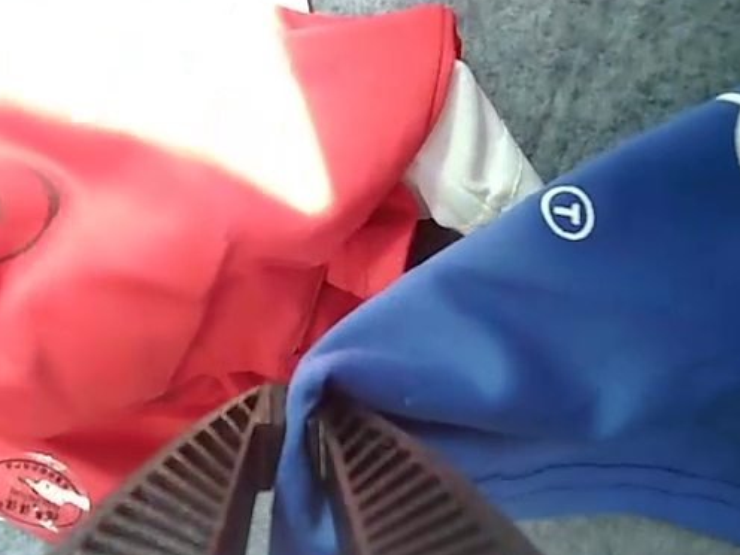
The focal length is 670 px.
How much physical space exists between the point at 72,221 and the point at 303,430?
0.072m

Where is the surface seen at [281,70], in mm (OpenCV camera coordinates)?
(-19, -43, 141)

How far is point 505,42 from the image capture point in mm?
195

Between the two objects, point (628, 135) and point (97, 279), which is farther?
point (628, 135)

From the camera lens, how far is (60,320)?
0.486 ft

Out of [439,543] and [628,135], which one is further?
[628,135]

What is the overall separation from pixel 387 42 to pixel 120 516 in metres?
0.119

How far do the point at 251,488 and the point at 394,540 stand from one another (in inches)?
1.20

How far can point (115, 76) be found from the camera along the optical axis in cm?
13.9

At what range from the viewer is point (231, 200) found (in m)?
0.145

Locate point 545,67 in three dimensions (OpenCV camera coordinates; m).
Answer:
(0.049, -0.059, 0.196)

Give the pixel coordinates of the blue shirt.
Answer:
(573,336)

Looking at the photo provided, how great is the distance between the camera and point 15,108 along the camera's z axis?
0.145 metres

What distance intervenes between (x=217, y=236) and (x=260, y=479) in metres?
0.057

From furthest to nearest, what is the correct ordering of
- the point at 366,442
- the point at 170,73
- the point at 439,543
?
the point at 170,73, the point at 366,442, the point at 439,543

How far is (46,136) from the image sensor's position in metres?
0.147

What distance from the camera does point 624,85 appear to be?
19.5 centimetres

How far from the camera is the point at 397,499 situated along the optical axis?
98 millimetres
